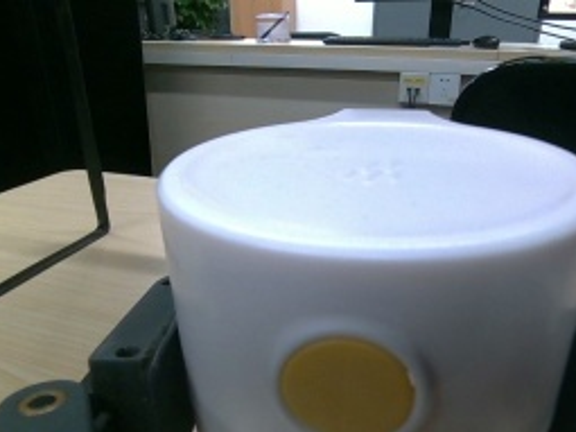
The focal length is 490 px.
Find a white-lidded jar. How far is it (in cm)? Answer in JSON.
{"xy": [380, 306], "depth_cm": 5.3}
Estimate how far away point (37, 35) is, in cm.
128.5
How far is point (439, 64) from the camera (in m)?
1.360
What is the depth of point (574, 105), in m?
0.740
